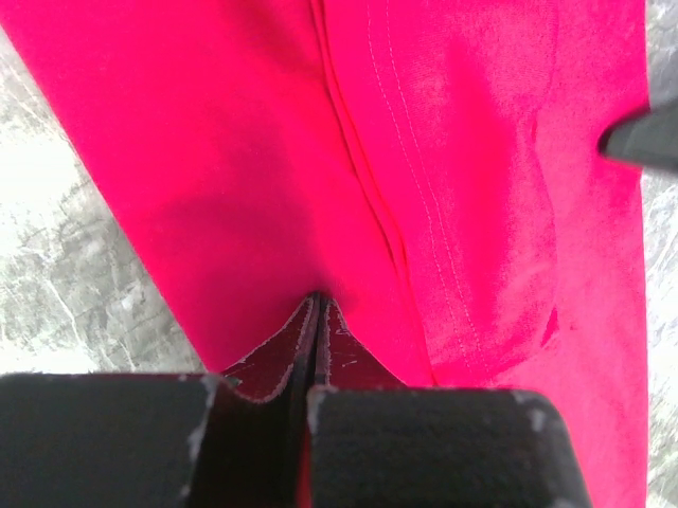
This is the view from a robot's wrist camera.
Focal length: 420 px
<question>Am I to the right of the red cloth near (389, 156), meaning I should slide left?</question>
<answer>no</answer>
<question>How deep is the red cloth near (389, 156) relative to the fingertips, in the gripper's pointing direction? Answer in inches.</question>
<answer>About 1.5 inches.</answer>
